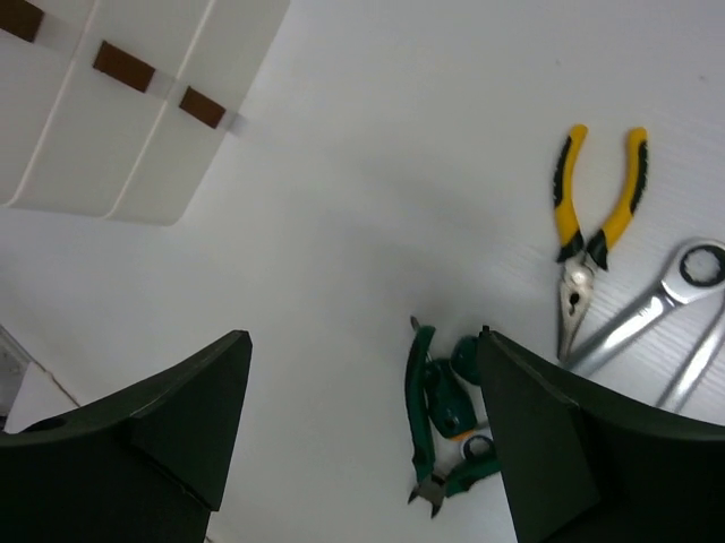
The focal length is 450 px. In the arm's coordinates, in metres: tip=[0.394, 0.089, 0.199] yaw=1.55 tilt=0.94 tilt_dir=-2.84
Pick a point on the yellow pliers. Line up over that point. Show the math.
Yellow pliers: at (582, 259)
Going straight down, the gripper lands at: (470, 308)
Error right in the image ≈ 0.078 m
Error up in the image ≈ 0.036 m
Image right, in the arm's axes = (cos(yaw), sin(yaw)) = (cos(1.55), sin(1.55)) = (0.021, 1.000)
Image up, in the arm's axes = (-sin(yaw), cos(yaw)) = (-1.000, 0.021)
Move = error right × image right + error up × image up = 0.078 × (0.021, 1.000) + 0.036 × (-1.000, 0.021) = (-0.034, 0.079) m
Goal = tip + move = (0.394, 0.089) + (-0.034, 0.079) = (0.360, 0.168) m
Length of the move = √((-0.034)² + 0.079²) = 0.086 m
Lined up to begin with (within 0.02 m)? 0.086 ≥ 0.02, so no
